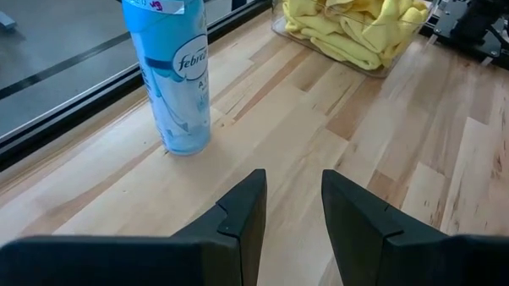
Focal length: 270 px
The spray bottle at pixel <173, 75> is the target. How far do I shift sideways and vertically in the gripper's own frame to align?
Left: 9.2 cm / up: 2.5 cm.

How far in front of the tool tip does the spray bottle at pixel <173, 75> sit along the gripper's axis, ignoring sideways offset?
13.1 cm.

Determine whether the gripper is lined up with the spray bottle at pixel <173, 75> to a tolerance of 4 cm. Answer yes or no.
No.

